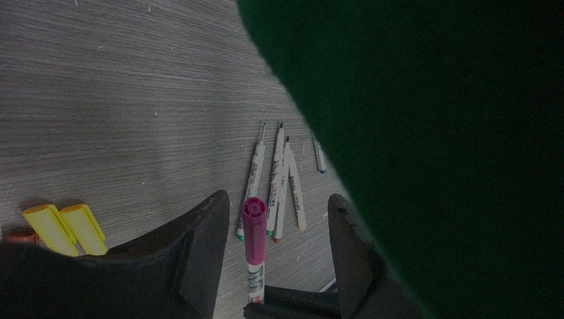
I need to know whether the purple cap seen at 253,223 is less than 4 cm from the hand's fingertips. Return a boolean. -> True
